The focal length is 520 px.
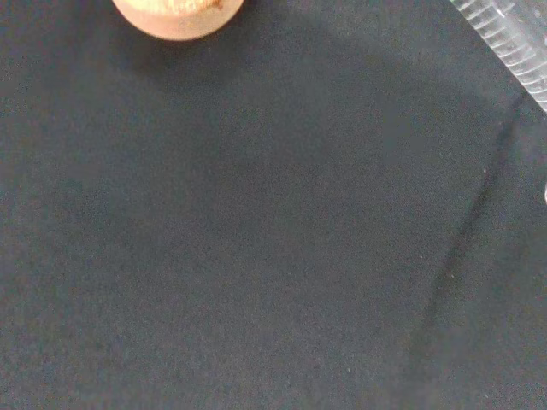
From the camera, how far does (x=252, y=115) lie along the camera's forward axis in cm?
28.0

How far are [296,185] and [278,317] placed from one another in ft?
0.228

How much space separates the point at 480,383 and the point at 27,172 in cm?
25.7

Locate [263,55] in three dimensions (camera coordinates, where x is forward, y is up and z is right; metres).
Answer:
(0.283, 0.082, -0.007)

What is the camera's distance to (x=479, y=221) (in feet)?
0.907

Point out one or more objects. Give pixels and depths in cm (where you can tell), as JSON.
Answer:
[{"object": "cork ring", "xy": [175, 13]}, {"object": "cylinder", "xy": [511, 42], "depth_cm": 26.9}]

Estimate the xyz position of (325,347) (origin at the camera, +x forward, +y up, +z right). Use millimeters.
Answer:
(268, -73, 25)

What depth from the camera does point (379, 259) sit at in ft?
0.897

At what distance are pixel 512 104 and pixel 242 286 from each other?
174 millimetres

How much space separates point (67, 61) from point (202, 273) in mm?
134

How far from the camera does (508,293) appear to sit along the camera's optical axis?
0.273 metres

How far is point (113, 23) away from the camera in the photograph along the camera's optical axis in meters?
0.283

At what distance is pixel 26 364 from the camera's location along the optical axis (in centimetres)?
26.5

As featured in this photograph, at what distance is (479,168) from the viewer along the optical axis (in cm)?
27.9

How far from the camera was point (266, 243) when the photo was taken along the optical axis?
0.273 m
